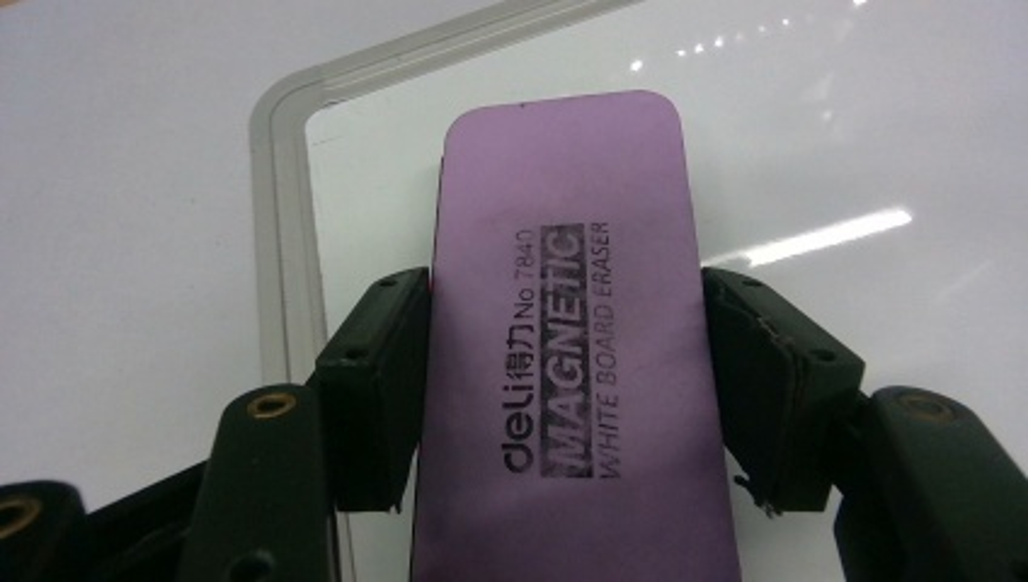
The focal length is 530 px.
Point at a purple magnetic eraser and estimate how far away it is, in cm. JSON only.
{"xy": [573, 483], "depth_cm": 7.5}
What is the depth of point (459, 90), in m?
0.15
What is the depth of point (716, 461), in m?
0.07
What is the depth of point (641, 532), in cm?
7.3
